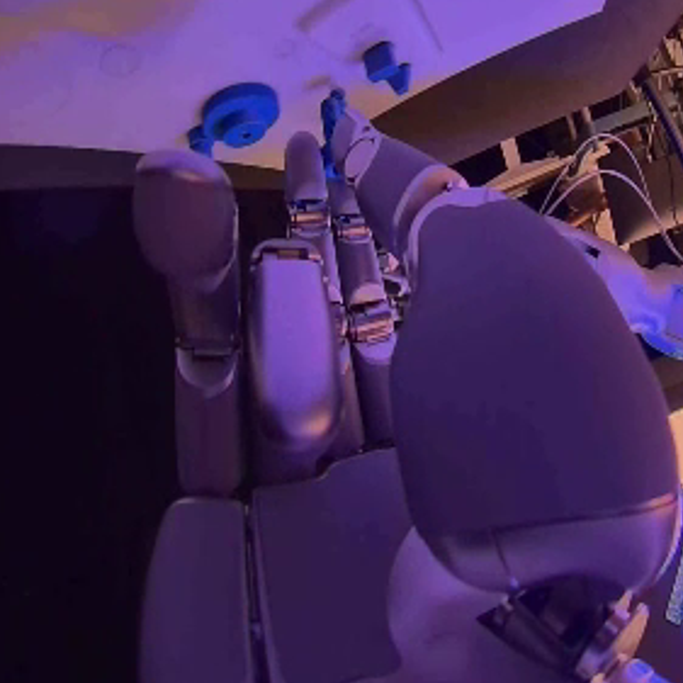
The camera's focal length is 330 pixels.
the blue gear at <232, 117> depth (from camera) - 21.7 centimeters
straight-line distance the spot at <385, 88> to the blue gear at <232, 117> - 14.1 centimeters
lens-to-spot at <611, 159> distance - 97.5 centimeters
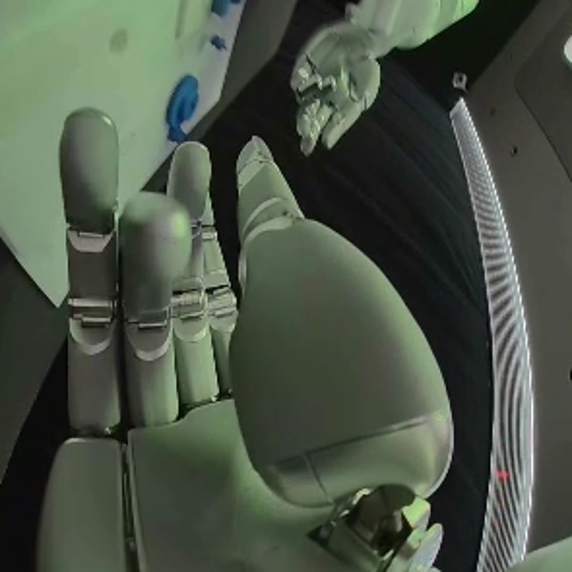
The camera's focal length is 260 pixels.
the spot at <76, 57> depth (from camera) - 10.6 centimeters
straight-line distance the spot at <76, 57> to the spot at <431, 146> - 245.7 centimeters
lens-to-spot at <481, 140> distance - 212.7 centimeters
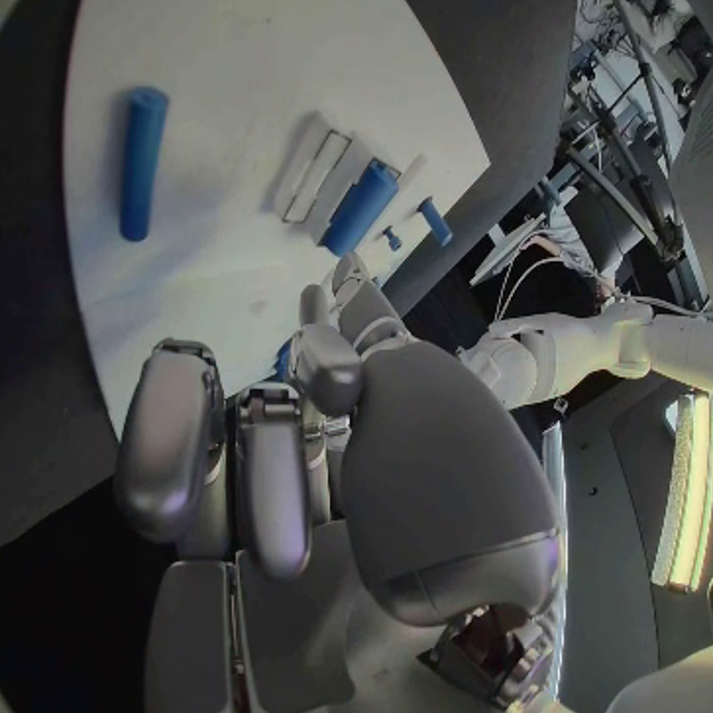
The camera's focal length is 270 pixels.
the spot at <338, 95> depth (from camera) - 11.2 centimeters
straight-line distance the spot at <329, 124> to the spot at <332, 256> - 14.0 centimeters
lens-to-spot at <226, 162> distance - 10.6 centimeters
